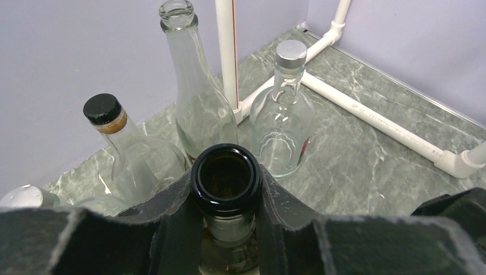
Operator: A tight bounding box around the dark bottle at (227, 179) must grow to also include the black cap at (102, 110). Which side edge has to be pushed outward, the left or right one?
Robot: left
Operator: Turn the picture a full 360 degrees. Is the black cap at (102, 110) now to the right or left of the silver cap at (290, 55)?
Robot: left
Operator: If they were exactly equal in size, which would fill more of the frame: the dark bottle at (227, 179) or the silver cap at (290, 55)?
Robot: the dark bottle
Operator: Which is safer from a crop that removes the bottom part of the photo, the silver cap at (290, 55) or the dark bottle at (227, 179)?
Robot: the silver cap
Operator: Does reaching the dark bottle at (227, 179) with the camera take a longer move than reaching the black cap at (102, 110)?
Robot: no
